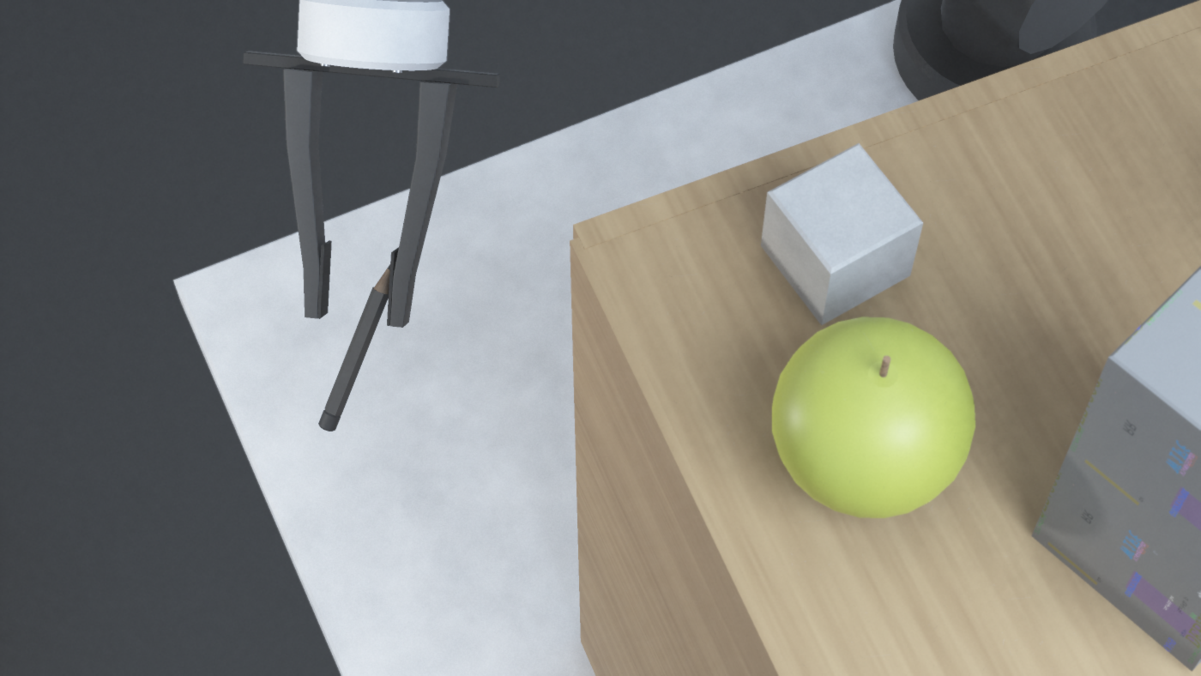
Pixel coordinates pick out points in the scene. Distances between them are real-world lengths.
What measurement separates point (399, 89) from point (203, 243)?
25.1 centimetres

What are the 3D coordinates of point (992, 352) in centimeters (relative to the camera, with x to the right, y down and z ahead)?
(13.6, 0.5, 76.1)

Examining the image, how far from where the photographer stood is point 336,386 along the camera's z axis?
1.059 m

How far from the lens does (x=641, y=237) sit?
0.783 m

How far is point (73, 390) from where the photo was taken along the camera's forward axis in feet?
6.594

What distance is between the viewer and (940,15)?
50.56 inches

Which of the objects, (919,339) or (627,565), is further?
(627,565)

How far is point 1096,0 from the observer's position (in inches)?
48.18

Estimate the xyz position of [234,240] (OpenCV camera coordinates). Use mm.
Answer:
(-348, -93, 2086)

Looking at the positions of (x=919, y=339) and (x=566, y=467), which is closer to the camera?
(x=919, y=339)

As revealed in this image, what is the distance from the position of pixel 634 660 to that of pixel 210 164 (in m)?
1.248

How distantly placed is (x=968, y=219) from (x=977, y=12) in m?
0.476

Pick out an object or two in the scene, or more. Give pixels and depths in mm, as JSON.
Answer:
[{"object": "pencil", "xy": [355, 353], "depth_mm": 1054}]

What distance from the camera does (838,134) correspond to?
803 mm

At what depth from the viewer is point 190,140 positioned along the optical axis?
2141 mm

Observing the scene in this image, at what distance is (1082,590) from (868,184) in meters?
0.154

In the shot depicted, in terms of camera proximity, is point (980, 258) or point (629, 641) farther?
point (629, 641)

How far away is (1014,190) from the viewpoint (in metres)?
0.792
